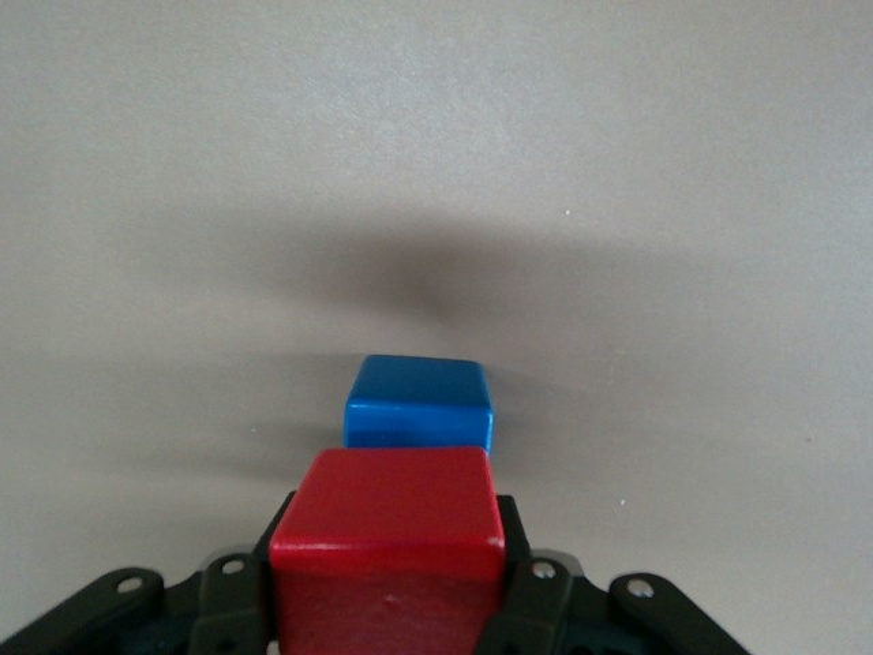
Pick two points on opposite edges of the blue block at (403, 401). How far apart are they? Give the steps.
Actual size ≈ 4.8 cm
Opposite edges: (347, 400), (489, 404)
Size in the image = √((489 - 347)² + (404 - 400)²) = 142 px
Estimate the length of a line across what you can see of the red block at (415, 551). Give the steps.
Actual size ≈ 5.1 cm
Opposite edges: (270, 551), (504, 551)
Size in the image = 504 - 270 = 234 px
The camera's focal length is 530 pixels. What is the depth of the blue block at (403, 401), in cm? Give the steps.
Depth = focal length × actual size / size in the image = 530 × 4.8 / 142 = 17.9 cm
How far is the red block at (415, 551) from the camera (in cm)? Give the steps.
Depth = focal length × actual size / size in the image = 530 × 5.1 / 234 = 11.6 cm
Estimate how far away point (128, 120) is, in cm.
19.3
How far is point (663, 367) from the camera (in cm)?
22.1
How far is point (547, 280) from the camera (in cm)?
21.0
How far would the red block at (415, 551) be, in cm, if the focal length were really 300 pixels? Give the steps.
Depth = focal length × actual size / size in the image = 300 × 5.1 / 234 = 6.5 cm
